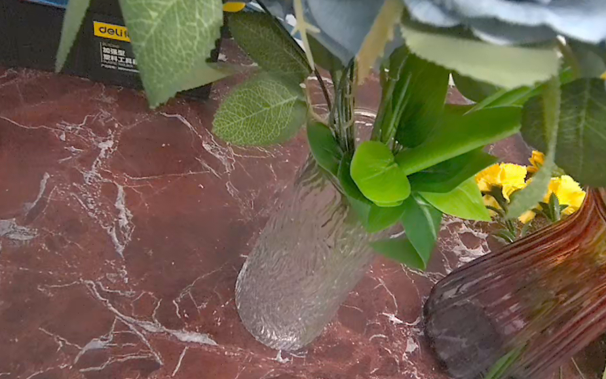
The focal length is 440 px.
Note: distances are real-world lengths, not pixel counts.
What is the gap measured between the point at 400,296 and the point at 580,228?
0.604 ft

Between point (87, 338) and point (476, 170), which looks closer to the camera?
point (476, 170)

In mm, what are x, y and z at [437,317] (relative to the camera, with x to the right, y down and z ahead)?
(120, 106, 420)

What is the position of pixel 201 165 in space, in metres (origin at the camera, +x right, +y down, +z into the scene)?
(-0.106, -0.025, 0.449)

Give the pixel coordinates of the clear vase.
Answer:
(306, 273)

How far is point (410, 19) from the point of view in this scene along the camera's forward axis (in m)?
0.099

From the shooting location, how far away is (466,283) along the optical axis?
394mm

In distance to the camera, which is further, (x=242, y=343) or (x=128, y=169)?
(x=128, y=169)

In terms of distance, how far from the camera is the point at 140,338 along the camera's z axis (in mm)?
347

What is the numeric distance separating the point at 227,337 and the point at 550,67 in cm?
33.4

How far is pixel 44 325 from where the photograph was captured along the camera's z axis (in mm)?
329

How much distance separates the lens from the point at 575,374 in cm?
46.2

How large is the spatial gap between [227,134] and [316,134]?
4.5cm

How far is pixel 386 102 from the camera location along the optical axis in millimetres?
233

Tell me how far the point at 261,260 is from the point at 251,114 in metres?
0.145

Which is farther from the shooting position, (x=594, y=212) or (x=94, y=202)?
(x=94, y=202)

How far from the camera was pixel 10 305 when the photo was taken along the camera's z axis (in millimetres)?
328

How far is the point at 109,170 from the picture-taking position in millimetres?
411
